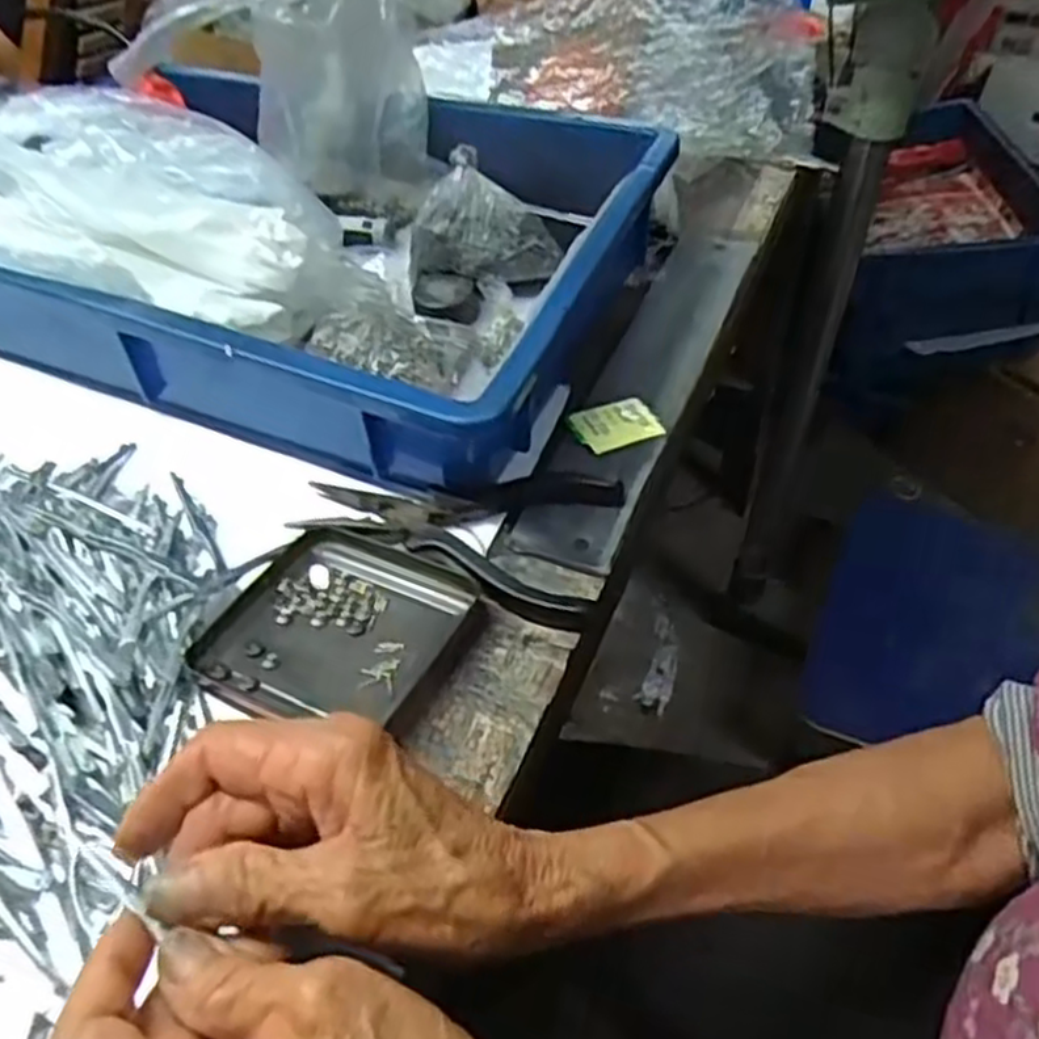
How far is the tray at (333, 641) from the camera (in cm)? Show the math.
Edge pixels: (206, 630), (476, 630)
Real size parallel to the image plane ≈ 11.8 cm
Apparent size = 476 − 206 = 270 px
Focal length ≈ 930 px
Distance from the camera = focal length × real size ÷ apparent size = 930 × 11.8 ÷ 270 = 40.6 cm
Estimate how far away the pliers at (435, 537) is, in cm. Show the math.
Edge pixels: (290, 524), (588, 612)
Real size parallel to the image plane ≈ 14.9 cm
Apparent size = √((588 − 290)² + (612 − 524)²) = 311 px
Distance from the camera = focal length × real size ÷ apparent size = 930 × 14.9 ÷ 311 = 44.6 cm
